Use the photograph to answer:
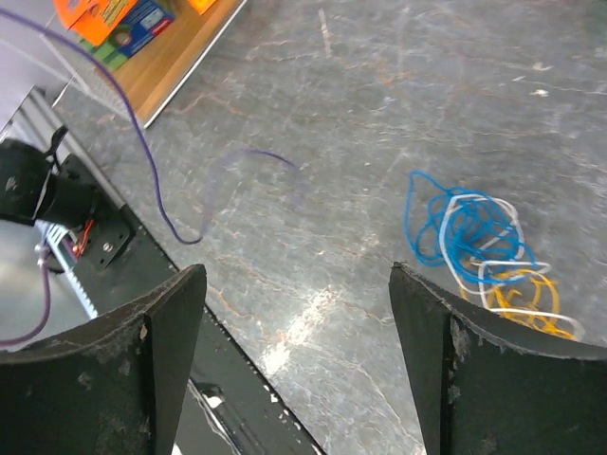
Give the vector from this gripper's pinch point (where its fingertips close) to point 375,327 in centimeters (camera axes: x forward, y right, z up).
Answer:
(17.0, 6.5, -6.8)

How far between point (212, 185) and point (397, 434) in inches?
12.21

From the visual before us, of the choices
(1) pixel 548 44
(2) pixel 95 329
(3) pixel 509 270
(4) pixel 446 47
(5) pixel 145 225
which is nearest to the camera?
(2) pixel 95 329

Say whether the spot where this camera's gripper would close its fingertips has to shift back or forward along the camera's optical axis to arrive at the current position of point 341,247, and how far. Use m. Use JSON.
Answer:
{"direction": "forward", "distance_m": 0.199}

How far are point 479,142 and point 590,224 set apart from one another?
104 mm

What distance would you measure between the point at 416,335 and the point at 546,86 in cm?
29.6

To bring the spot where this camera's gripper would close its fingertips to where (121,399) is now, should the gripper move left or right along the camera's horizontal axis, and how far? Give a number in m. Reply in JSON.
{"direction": "left", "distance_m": 0.037}

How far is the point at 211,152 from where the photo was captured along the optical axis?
0.44 m

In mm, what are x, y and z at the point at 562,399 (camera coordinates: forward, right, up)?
(54, 38, -25)

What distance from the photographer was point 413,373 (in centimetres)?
12.0

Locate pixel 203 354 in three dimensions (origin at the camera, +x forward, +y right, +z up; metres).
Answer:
(0.382, -0.102, -0.130)

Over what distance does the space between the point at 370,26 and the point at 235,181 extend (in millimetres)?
221

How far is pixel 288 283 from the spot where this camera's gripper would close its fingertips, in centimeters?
21.6

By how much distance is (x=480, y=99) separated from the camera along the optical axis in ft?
1.07

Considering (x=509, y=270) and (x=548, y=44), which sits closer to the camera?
(x=509, y=270)

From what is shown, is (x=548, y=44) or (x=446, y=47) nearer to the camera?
(x=548, y=44)

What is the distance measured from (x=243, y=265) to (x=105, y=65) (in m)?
0.38

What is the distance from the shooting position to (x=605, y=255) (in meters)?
0.27

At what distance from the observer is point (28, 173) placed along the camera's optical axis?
1.297ft

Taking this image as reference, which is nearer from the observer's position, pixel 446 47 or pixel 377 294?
pixel 377 294

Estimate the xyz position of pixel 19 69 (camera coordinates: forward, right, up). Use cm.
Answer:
(61.7, -47.5, 26.7)

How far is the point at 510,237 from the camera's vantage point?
0.29 meters

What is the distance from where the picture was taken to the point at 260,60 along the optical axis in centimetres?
44.3

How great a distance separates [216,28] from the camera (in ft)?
1.56

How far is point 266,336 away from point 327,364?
67 mm

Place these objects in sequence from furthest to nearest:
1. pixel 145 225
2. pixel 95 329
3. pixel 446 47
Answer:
pixel 145 225 → pixel 446 47 → pixel 95 329

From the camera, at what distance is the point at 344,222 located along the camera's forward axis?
1.157 feet
